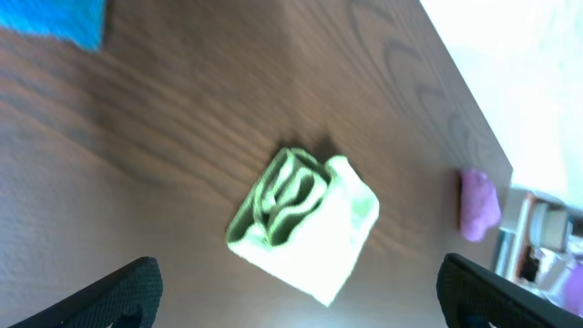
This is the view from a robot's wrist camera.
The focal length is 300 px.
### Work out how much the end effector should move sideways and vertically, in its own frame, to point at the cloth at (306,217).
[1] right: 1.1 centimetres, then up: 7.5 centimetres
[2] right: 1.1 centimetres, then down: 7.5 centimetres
[2]

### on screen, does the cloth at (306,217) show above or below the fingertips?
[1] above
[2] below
[1]

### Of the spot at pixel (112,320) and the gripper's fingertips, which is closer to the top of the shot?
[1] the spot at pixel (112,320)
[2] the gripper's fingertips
[2]

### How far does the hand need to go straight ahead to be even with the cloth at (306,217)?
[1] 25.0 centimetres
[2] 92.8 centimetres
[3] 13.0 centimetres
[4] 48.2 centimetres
[3]

